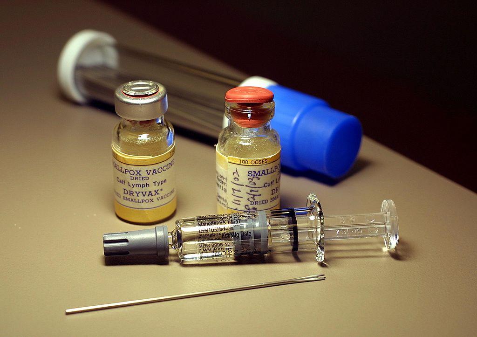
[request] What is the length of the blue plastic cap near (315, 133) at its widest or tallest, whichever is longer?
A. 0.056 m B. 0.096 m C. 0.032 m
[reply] C. 0.032 m
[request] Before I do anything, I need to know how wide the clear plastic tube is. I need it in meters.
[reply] 0.020 m
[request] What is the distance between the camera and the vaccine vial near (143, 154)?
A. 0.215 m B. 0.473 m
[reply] A. 0.215 m
